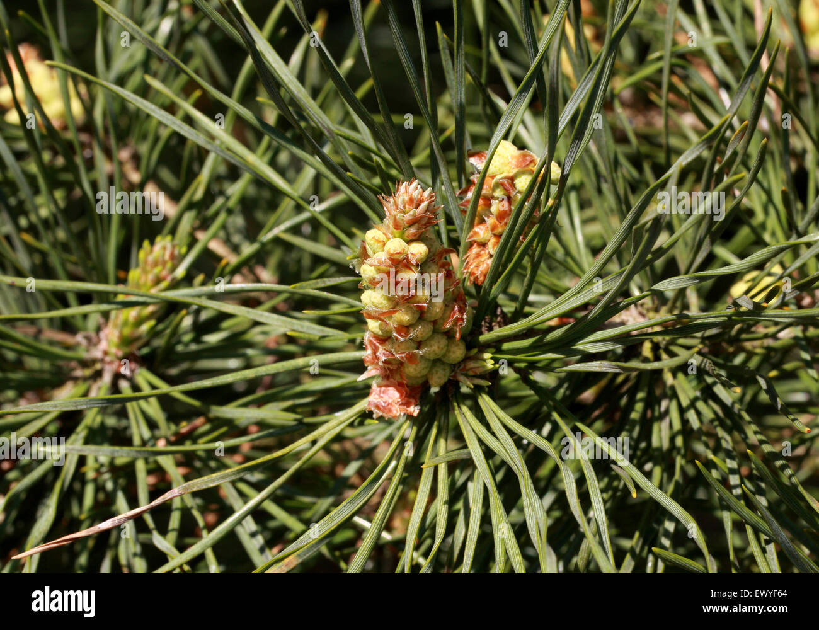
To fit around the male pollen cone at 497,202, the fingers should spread twelve millimetres.
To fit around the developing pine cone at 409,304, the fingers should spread fourteen millimetres.
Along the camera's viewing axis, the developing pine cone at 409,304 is one hundred sixteen millimetres out.
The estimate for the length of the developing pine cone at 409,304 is thirty-one millimetres.
